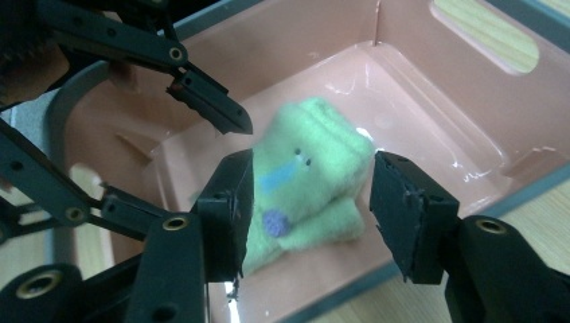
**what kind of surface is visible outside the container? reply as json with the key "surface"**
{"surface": "light wood"}

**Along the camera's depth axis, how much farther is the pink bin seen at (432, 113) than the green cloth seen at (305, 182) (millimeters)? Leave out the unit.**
54

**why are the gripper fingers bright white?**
they aren't, they're black

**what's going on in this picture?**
black gripper fingers are positioned around a fuzzy pale green item with blue and purple bits, lying in a pink plastic bin with a grey rim.

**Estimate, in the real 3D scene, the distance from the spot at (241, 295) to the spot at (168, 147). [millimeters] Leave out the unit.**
140

